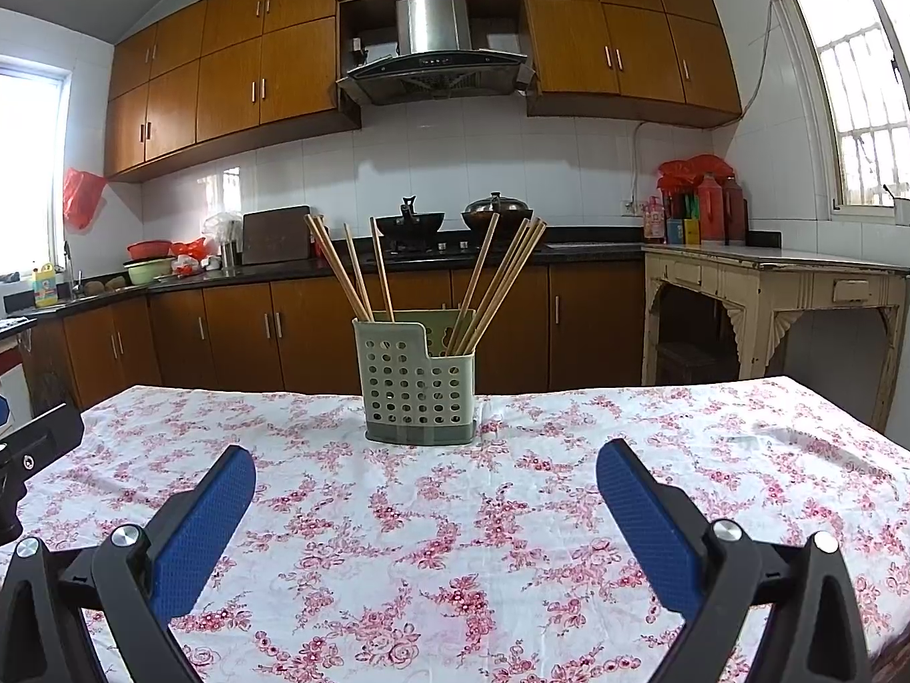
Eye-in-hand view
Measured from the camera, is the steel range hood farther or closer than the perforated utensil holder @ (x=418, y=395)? farther
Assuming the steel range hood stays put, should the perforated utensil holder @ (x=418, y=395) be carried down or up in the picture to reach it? up
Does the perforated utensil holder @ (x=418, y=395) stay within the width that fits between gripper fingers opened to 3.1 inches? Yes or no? no
